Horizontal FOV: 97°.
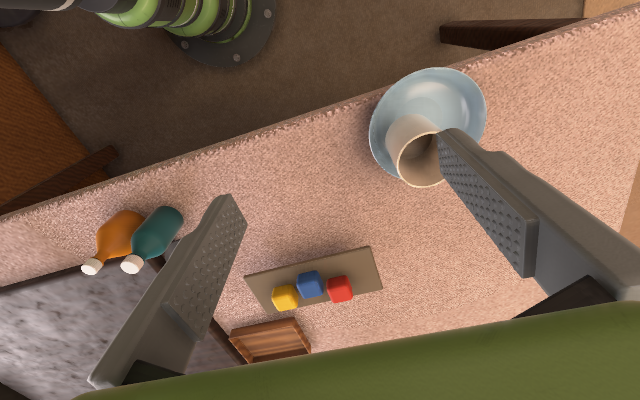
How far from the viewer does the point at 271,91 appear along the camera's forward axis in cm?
115.1

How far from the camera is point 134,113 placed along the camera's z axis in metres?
1.200

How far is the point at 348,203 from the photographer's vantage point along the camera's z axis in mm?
554

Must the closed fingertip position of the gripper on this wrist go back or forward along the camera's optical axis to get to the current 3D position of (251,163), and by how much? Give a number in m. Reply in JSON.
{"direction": "forward", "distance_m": 0.365}

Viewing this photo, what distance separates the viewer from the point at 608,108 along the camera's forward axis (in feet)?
1.501

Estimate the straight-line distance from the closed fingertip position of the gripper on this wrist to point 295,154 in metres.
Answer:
0.366

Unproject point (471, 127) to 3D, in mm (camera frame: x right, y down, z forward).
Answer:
(235, -113, 443)

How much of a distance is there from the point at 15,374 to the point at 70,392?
0.506 ft

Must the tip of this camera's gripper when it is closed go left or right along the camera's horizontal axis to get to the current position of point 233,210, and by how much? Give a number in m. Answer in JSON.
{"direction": "left", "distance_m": 0.051}

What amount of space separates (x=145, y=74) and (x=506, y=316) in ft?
4.787

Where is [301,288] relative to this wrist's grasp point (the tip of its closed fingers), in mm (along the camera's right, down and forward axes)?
(-41, 173, 384)

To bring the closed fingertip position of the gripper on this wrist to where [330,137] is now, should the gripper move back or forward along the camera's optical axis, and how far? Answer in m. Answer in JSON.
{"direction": "forward", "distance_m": 0.339}

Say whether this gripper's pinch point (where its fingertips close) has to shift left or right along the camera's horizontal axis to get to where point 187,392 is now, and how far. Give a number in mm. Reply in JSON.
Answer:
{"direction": "left", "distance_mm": 29}

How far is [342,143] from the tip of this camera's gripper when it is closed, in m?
0.357

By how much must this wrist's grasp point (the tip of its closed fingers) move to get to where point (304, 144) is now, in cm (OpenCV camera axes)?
(-3.3, -8.7, 34.6)

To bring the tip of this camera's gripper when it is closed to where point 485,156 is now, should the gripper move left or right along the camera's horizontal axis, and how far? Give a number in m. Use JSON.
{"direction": "right", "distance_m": 0.052}

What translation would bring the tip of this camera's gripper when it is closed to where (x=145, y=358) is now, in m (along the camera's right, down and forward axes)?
(-0.056, 0.054, -0.064)

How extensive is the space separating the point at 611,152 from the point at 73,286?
1.102 meters

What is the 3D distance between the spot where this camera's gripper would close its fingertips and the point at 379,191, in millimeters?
408

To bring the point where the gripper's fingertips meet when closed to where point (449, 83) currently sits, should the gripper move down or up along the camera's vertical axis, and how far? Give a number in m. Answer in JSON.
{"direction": "up", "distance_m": 0.163}
